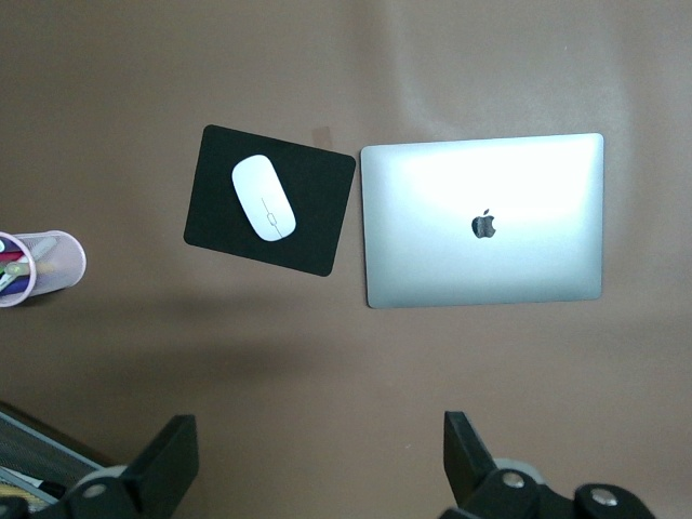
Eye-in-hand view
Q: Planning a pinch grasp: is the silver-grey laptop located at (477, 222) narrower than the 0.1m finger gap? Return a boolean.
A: False
